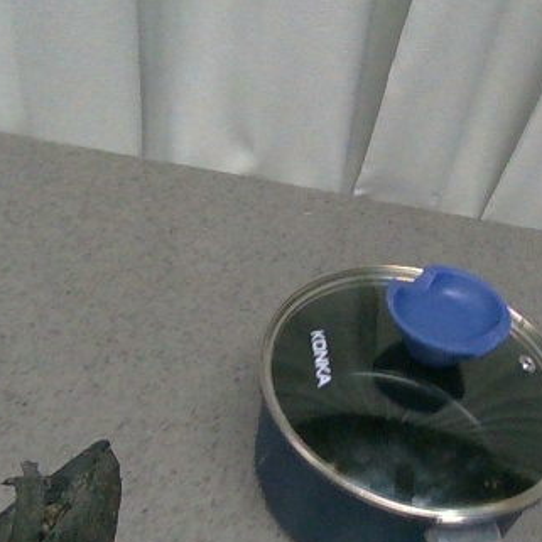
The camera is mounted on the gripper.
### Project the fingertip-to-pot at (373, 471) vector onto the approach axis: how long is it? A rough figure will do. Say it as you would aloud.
Fifteen centimetres

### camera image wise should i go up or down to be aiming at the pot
Down

